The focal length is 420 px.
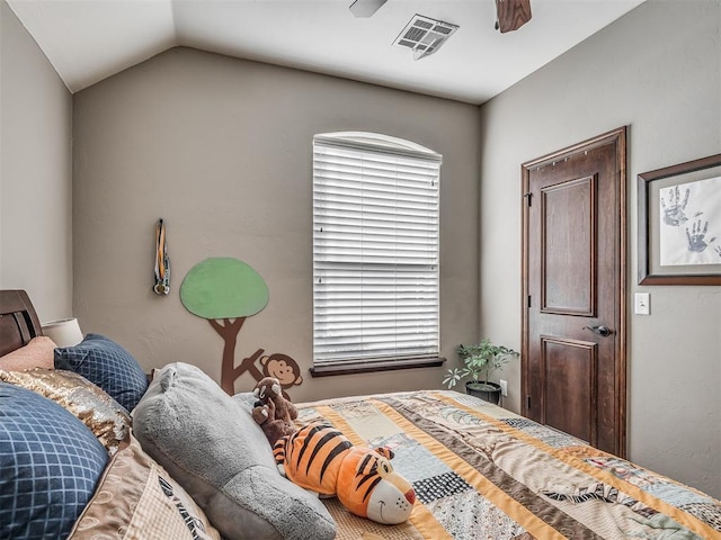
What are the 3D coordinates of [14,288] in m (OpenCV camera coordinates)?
(-1.45, 0.08, 1.76)

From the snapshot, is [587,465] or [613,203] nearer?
[587,465]

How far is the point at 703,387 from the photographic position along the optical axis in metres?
2.04

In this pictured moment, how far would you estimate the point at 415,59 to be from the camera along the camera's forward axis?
9.10 feet

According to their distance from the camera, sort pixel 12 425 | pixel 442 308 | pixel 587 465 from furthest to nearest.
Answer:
pixel 442 308
pixel 587 465
pixel 12 425

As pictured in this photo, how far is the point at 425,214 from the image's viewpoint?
3443 millimetres

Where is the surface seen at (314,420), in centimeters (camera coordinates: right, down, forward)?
(-20, 66, 185)

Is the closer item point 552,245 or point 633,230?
point 633,230

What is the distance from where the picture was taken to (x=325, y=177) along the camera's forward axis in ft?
10.2

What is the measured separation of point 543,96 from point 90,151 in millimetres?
3024

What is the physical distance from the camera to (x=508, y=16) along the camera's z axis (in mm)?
1916

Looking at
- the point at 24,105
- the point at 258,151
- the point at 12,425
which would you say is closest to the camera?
the point at 12,425

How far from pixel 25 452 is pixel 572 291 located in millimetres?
2845

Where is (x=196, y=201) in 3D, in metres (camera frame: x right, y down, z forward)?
(-1.08, -0.45, 2.76)

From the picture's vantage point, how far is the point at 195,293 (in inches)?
108

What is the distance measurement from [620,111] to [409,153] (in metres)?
1.46

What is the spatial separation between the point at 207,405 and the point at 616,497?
4.02 ft

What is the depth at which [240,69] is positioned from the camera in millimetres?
2867

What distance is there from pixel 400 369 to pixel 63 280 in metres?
2.32

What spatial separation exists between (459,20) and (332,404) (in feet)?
7.48

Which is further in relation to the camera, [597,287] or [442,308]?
[442,308]

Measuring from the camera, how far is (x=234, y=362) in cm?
283

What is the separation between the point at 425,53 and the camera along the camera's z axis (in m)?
2.67
